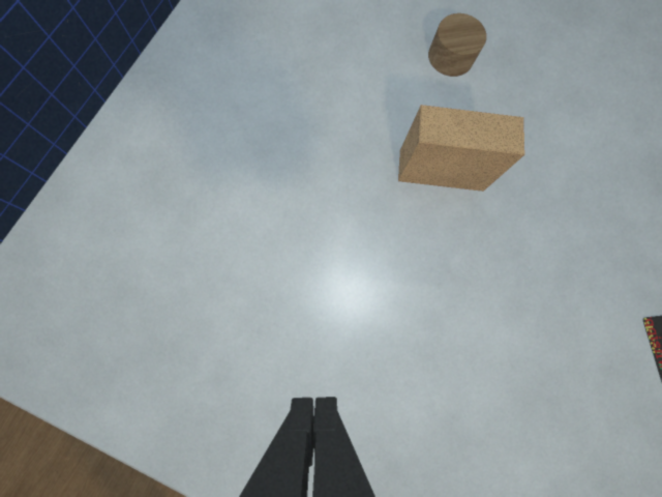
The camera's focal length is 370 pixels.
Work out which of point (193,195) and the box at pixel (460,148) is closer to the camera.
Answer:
the box at pixel (460,148)
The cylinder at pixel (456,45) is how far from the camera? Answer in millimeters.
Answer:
354 millimeters
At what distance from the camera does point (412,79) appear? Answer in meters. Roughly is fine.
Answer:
0.38 meters
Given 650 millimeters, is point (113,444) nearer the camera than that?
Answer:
yes
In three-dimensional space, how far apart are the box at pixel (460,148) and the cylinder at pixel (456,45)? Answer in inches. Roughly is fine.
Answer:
5 inches
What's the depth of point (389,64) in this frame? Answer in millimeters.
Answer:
381 millimeters
